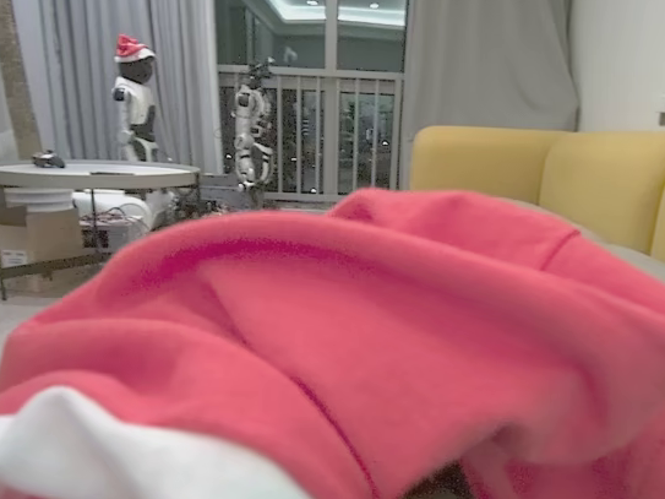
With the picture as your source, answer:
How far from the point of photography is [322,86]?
4134 millimetres

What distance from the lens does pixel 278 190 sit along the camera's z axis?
4030mm

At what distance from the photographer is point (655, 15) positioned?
8.463ft

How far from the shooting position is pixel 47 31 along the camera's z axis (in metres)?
3.664

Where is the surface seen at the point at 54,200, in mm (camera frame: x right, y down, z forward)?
(-1080, -182, 2488)

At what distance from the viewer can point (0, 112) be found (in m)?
3.124

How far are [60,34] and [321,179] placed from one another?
1731 millimetres

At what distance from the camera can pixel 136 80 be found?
140.19 inches

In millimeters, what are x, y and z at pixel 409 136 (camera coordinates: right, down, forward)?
(474, -675, 3787)

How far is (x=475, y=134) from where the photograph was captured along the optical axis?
2.955 m

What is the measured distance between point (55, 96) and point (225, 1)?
4.001 feet

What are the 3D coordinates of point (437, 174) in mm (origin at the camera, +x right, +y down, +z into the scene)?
(512, -353, 2982)

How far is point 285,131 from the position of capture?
420.5 centimetres

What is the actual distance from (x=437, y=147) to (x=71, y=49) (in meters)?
2.255

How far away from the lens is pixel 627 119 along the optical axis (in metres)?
2.775
